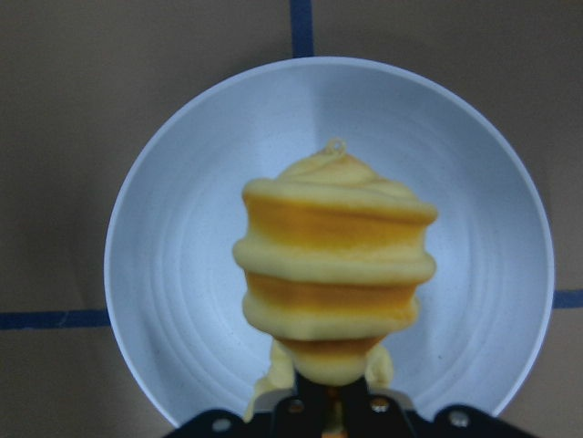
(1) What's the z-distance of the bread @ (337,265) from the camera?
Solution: 11.9 cm
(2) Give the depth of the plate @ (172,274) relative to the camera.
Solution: 21.4 cm
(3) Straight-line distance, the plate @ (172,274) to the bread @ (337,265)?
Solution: 12.1 cm
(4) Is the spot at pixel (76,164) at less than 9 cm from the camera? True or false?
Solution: false
